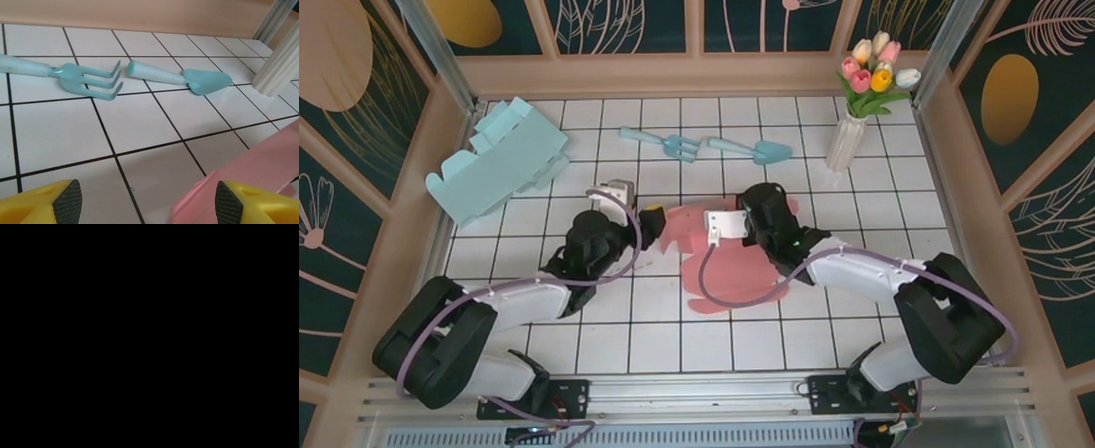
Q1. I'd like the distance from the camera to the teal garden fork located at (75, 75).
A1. Depth: 34.3cm.

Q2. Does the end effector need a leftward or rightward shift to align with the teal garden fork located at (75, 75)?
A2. It's left for the teal garden fork located at (75, 75).

